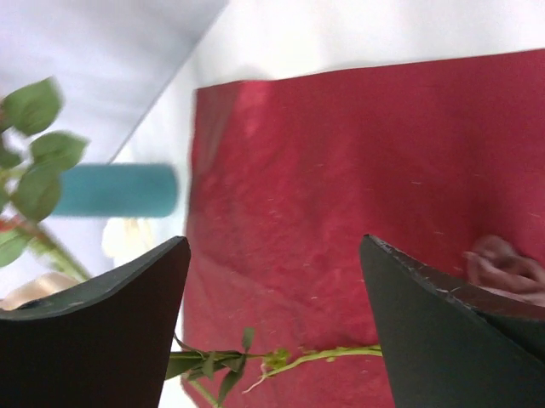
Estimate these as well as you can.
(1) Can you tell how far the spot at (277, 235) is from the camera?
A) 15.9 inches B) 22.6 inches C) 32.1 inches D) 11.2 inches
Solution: A
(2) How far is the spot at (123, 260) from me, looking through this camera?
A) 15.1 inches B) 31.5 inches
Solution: B
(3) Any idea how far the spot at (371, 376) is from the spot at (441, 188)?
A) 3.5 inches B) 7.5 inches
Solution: B
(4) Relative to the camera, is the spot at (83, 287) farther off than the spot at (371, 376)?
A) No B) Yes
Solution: A
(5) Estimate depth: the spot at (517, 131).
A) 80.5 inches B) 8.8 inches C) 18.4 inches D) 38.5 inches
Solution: B
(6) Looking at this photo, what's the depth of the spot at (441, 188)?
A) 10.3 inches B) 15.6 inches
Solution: A
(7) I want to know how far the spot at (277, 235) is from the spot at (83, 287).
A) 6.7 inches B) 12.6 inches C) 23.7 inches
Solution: B
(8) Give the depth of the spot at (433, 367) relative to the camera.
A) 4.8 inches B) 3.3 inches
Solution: B
